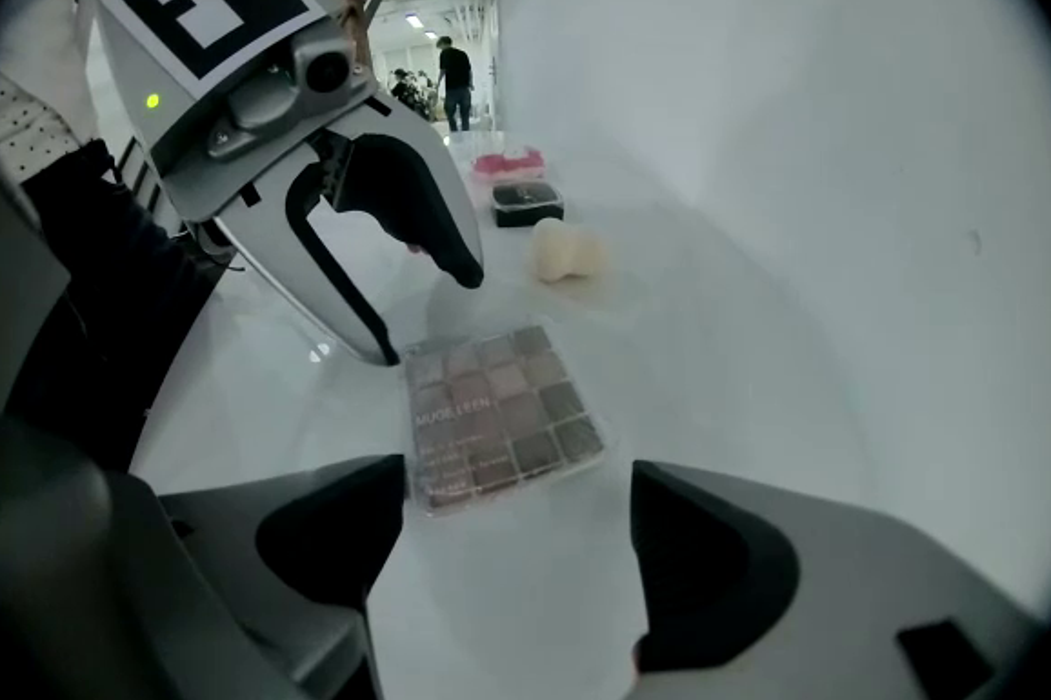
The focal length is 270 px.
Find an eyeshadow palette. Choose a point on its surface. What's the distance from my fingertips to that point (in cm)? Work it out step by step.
Where the fingertips would meet: at (503, 450), depth ≈ 10.7 cm
Eyeshadow palette: at (493, 411), depth ≈ 12.5 cm
Ahead = object depth − fingertip depth = 12.5 − 10.7 = 1.8 cm
Right of the fingertips ≈ -0.6 cm
Down from the fingertips ≈ -1.1 cm
Distance = √(ahead² + right² + down²) = √(1.8² + (-0.6)² + (-1.1)²) = 2.2 cm
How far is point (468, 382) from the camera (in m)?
0.135
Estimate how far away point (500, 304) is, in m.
0.172
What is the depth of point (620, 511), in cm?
9.3
